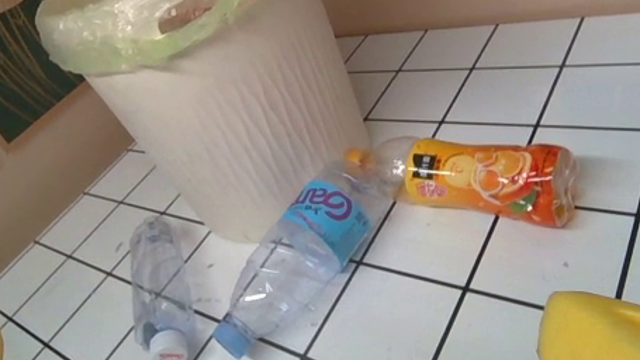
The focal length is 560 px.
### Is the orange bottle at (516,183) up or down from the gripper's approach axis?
down

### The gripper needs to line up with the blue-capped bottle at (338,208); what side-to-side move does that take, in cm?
right: 6.8cm

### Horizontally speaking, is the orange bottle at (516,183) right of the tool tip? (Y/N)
Y

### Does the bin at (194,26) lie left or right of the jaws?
left

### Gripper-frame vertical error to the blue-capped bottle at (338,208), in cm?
down: 21.0cm

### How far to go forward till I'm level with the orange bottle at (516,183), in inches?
11.5in

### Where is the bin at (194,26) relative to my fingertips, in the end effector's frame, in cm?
left: 5.1cm / down: 5.5cm / forward: 35.0cm

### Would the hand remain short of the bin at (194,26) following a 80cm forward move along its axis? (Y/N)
N

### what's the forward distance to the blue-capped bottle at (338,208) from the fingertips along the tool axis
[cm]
32.7cm

